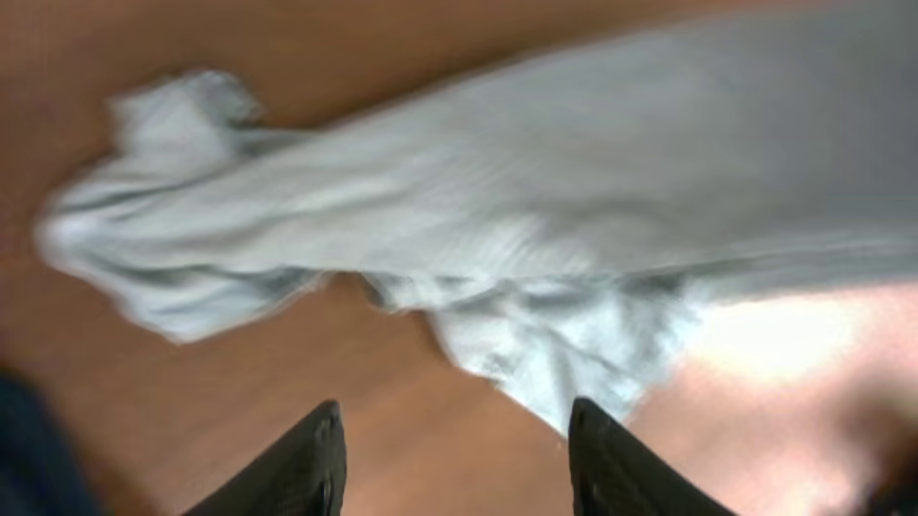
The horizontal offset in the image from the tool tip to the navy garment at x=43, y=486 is 9 in to the left.
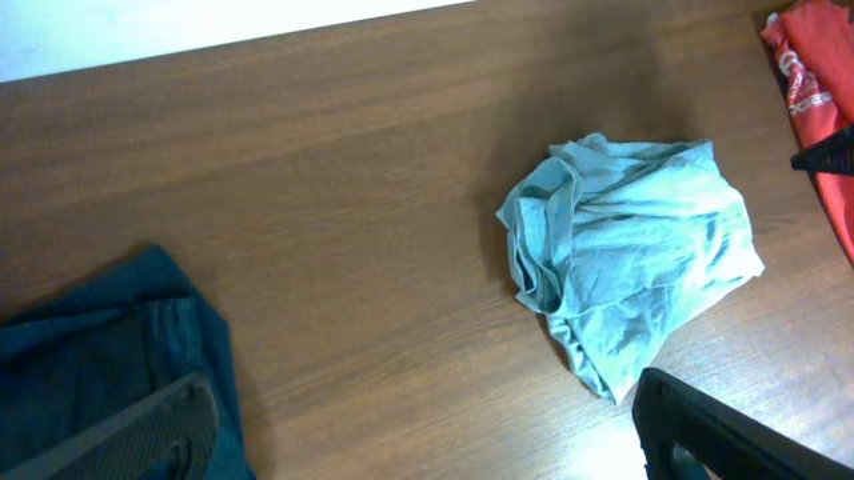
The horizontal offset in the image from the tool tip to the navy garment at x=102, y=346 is 11 in to the left.
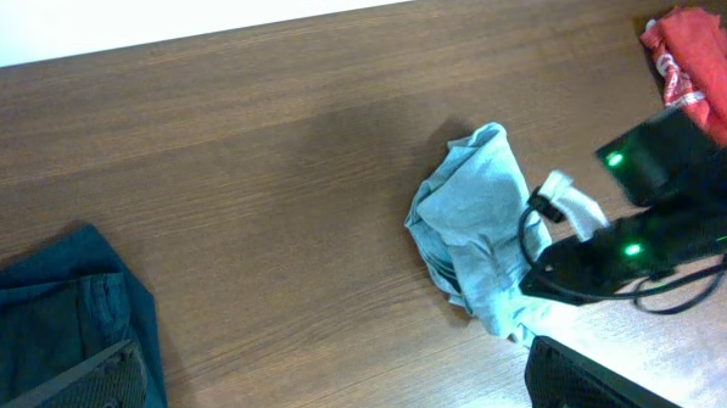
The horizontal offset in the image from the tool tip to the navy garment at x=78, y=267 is 11 in to the left.
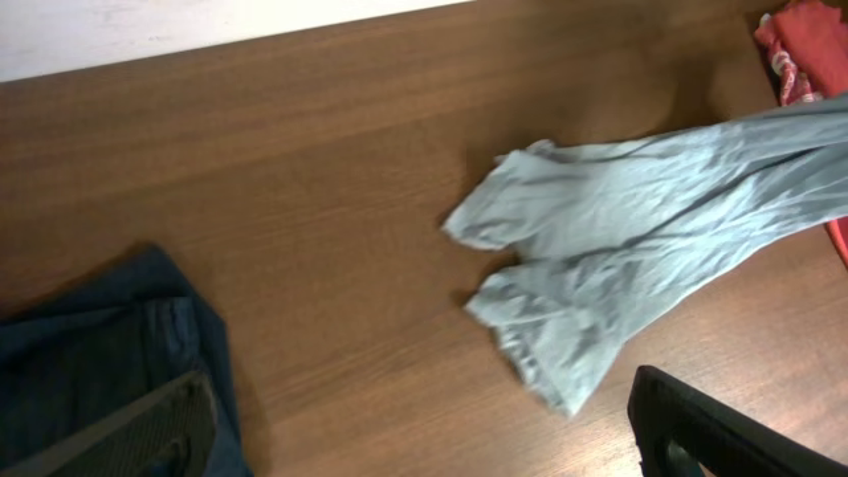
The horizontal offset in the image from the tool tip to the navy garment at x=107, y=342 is 11 in to the left.
